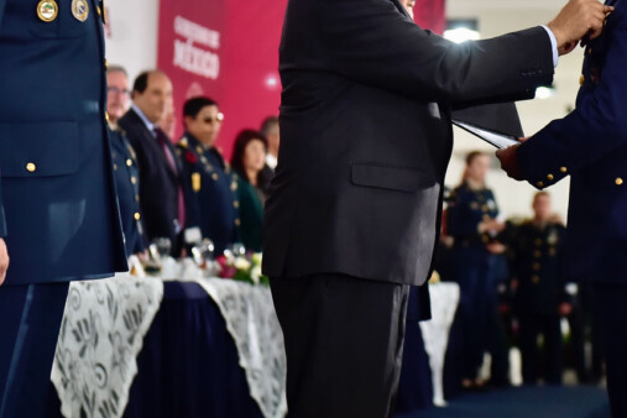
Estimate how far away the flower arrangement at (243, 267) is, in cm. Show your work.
Endpoints: (218, 273), (267, 277)
True size: about 16.5 cm
Size in pixels = sqrt((267 - 218)^2 + (277 - 273)^2) = 49 px
Focal length: about 1270 px
Distance from the camera = focal length * true size / size in pixels = 1270 * 16.5 / 49 = 427.7 cm
